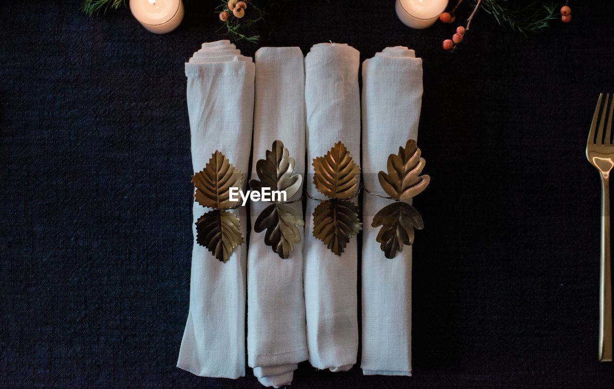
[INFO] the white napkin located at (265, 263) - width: 37 mm.
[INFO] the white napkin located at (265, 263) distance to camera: 432 mm.
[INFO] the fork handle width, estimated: 7 mm.
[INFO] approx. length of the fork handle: 152 mm.
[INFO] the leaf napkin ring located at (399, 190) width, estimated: 43 mm.
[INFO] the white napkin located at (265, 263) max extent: 258 mm.
